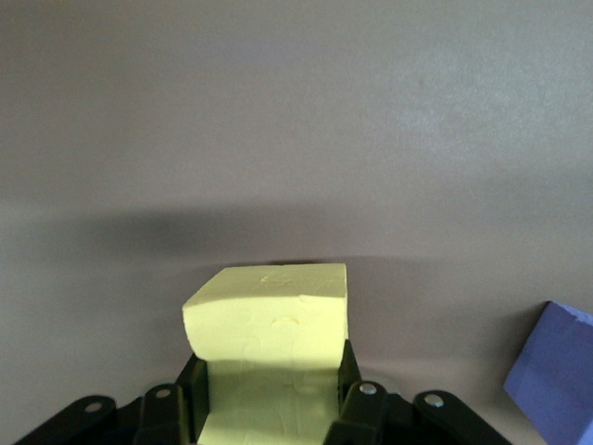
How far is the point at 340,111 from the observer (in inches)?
7.86

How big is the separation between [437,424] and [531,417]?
12.2cm

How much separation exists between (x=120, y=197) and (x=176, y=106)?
0.216ft

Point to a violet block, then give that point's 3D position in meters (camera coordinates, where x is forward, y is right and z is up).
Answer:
(557, 372), at (0.174, 0.127, -0.073)

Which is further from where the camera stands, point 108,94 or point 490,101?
point 108,94

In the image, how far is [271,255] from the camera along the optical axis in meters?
0.216

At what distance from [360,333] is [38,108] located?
0.241 m

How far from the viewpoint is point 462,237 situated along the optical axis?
0.202m

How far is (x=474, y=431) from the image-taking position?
93 millimetres

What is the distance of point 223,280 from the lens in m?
0.173

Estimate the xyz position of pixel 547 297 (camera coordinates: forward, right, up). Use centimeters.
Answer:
(20.0, 14.0, -4.1)

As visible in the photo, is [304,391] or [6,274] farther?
[6,274]

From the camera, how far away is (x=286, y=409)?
14.0 cm

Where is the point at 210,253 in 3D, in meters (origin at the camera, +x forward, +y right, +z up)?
(0.220, -0.054, -0.018)

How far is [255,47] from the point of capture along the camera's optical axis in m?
0.199

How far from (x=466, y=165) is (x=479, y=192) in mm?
17

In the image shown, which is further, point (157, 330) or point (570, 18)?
point (157, 330)

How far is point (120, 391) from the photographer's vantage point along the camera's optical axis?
0.241 metres

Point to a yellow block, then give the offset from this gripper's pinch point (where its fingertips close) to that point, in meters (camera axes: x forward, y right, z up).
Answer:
[269, 314], offset (-0.027, 0.000, 0.025)
